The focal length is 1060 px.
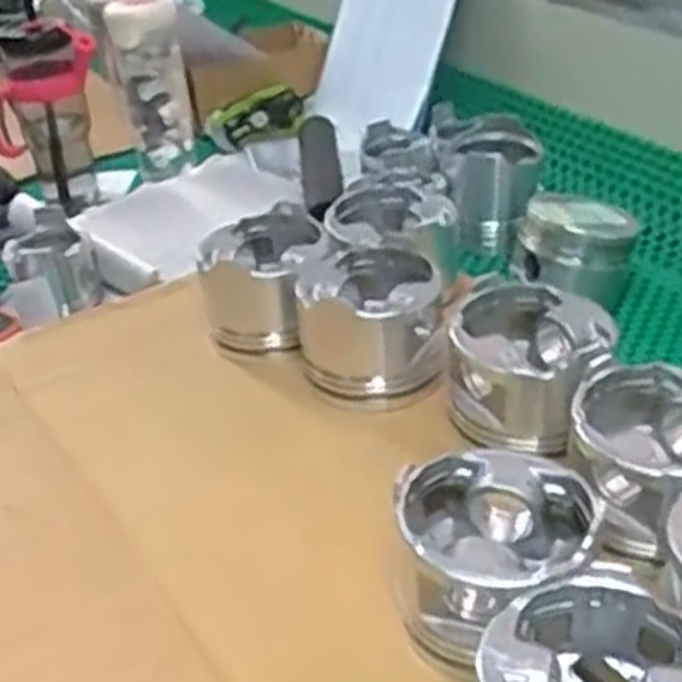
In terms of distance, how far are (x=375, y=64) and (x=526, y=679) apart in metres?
1.16

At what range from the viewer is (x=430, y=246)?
2.673ft

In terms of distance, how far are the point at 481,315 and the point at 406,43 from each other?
80.0 cm

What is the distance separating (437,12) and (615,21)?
0.750ft

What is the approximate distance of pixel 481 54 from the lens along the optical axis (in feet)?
4.56

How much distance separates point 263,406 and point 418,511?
9.20 inches

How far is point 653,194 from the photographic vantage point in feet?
3.76

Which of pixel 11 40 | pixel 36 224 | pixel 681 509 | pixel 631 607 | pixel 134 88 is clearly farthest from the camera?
pixel 134 88

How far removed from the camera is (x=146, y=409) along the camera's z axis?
0.81 m

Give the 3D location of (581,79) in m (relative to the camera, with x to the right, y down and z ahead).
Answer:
(0.295, -0.321, 1.354)

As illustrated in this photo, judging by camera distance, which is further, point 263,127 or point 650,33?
point 263,127

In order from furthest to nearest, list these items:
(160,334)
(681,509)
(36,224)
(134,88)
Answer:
(134,88) → (36,224) → (160,334) → (681,509)

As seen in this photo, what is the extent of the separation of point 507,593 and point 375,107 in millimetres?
1068

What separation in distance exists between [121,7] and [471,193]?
1.646ft

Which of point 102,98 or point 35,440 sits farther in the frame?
point 102,98

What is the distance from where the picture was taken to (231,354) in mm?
829

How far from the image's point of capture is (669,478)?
575 millimetres

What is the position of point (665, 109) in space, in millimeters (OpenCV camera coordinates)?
(390, -278, 1329)

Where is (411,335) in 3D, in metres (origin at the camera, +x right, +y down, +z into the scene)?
(0.048, -0.003, 0.740)

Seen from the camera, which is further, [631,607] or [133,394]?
[133,394]

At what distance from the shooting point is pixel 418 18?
1427mm

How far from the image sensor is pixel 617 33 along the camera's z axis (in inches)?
51.58

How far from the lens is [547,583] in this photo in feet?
1.65
